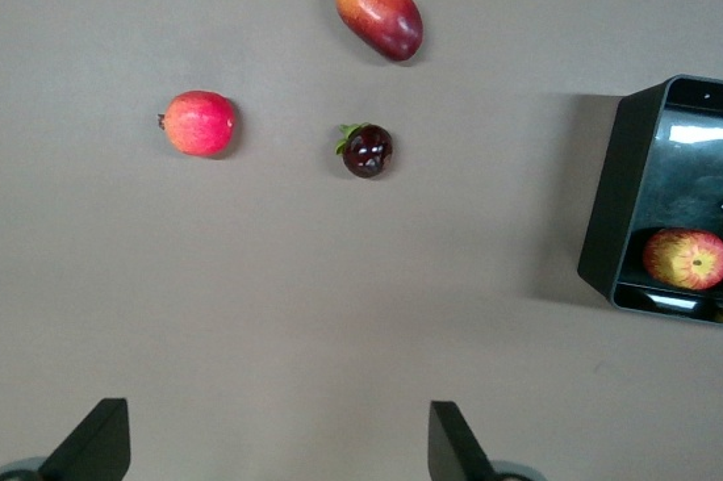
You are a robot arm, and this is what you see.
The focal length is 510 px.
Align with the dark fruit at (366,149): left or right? right
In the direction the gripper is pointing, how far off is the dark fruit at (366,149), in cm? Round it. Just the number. 42
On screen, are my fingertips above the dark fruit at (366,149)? no
